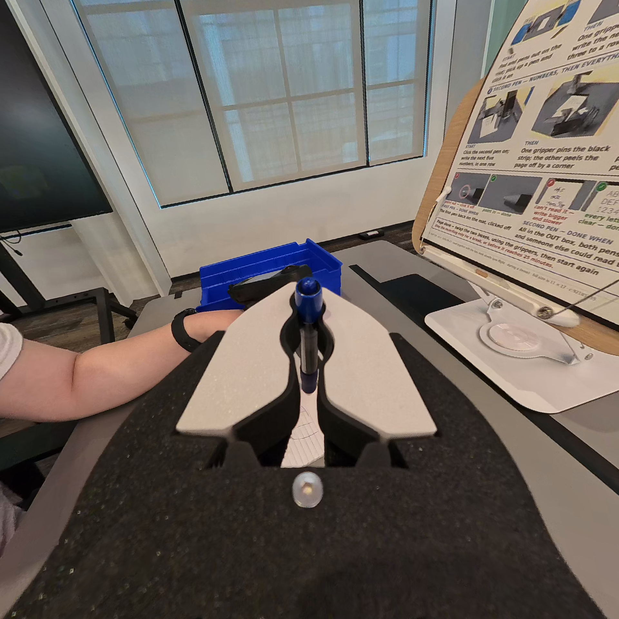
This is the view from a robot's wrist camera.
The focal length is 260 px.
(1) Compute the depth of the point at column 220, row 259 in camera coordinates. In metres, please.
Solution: Close to 2.887 metres.
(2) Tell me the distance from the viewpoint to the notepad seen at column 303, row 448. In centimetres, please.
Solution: It's about 30.4 centimetres away.
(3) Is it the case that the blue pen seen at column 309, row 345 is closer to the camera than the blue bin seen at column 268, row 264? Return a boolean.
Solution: True
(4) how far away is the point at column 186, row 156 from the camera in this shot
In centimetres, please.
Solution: Close to 244.4 centimetres.
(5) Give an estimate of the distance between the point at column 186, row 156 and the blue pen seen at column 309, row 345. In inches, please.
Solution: My estimate is 116.9 inches.
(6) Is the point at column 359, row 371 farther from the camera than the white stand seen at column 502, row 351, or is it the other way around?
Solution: The white stand seen at column 502, row 351 is deeper.
